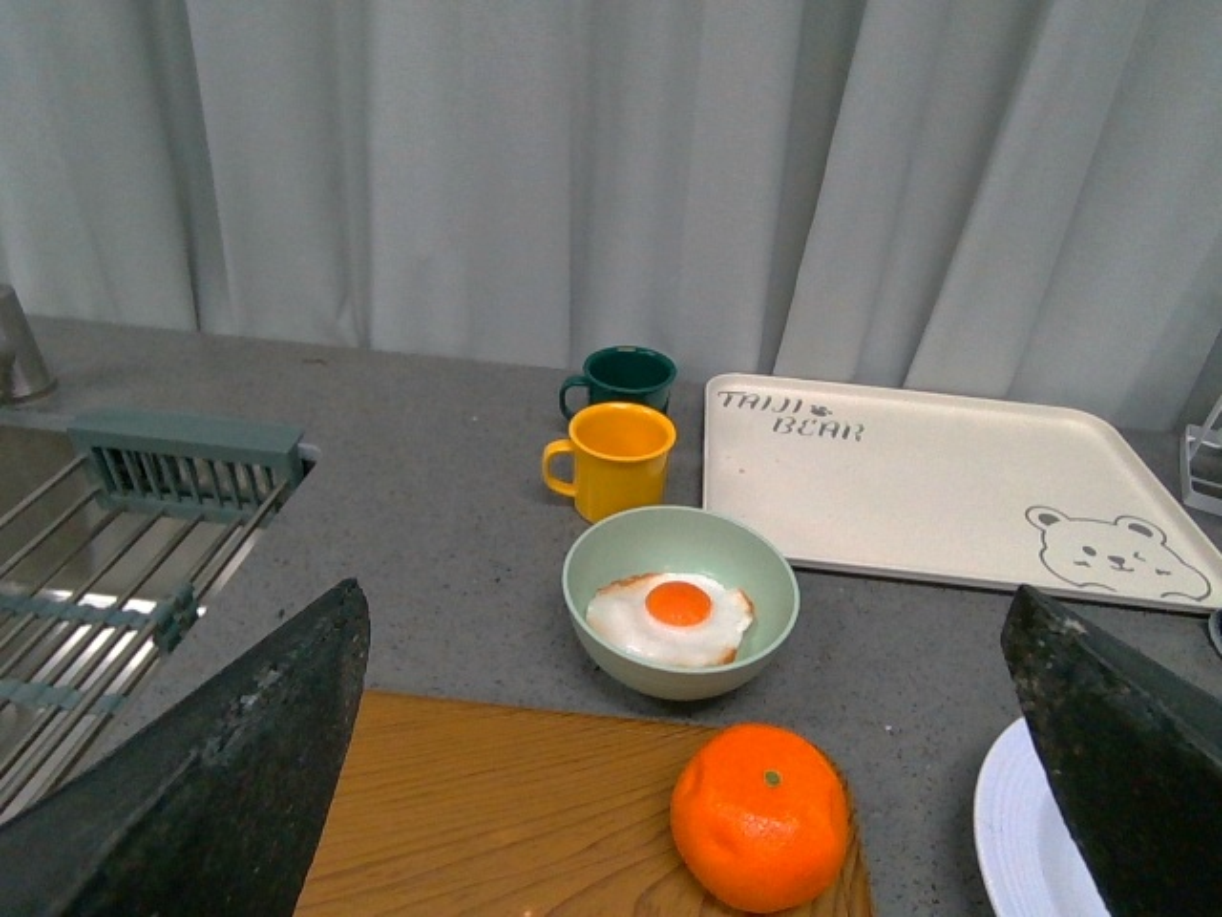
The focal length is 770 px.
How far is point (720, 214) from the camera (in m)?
0.665
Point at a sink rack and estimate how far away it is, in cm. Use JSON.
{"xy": [121, 545], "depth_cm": 61.3}
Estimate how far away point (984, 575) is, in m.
0.529
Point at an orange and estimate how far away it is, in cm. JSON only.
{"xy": [757, 801], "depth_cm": 31.0}
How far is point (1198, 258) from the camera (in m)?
0.635
